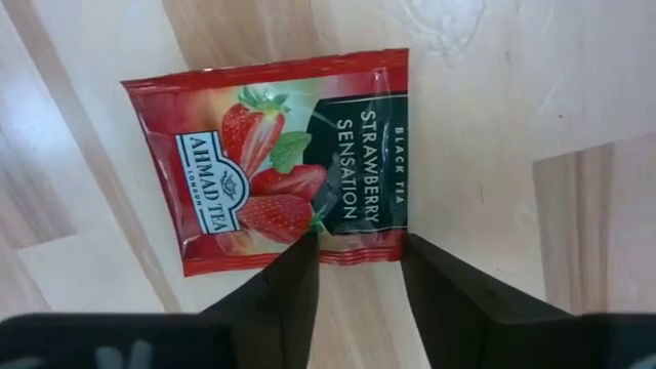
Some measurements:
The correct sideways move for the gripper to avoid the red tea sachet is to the right.
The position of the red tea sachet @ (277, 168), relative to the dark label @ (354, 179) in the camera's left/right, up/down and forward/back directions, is 1.9 centimeters to the left, 0.3 centimeters up and 0.1 centimeters back.
